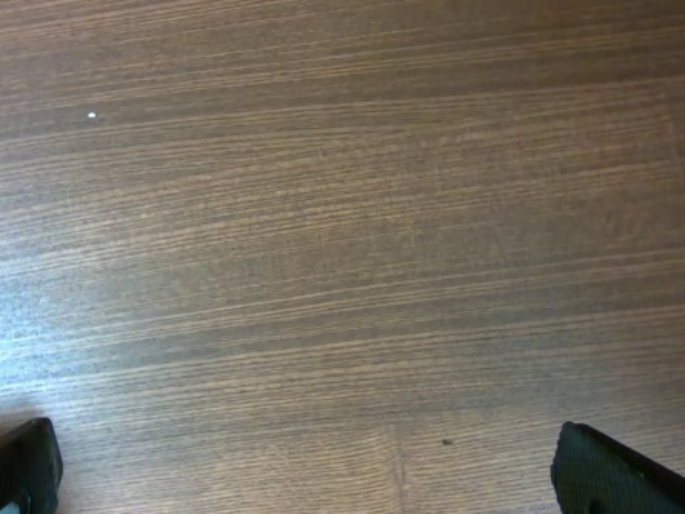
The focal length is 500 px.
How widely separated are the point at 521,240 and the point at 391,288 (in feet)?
0.235

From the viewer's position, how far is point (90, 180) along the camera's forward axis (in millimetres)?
260

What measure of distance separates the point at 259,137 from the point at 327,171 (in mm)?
41

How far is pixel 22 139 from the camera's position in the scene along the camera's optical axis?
26.0 centimetres

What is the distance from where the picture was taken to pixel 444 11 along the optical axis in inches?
10.84

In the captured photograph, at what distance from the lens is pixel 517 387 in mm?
258

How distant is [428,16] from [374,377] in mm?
196

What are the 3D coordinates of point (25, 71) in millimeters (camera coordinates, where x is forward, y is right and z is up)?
(264, -175, 103)

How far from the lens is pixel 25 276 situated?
0.254 m

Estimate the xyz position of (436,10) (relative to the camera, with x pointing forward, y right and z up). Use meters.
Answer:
(0.275, 0.051, 0.134)

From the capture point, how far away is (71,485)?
0.245 meters

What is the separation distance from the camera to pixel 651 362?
10.29 inches

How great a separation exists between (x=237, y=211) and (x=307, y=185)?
0.128 ft

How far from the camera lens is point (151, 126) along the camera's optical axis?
264 millimetres

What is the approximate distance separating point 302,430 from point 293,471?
0.021 meters

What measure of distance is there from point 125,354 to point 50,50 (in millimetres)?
173

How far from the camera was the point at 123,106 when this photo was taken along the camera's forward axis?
264 millimetres

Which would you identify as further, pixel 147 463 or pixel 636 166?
pixel 636 166

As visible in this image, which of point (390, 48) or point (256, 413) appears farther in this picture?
point (390, 48)

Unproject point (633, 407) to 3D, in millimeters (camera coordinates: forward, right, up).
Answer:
(259, 146, -76)
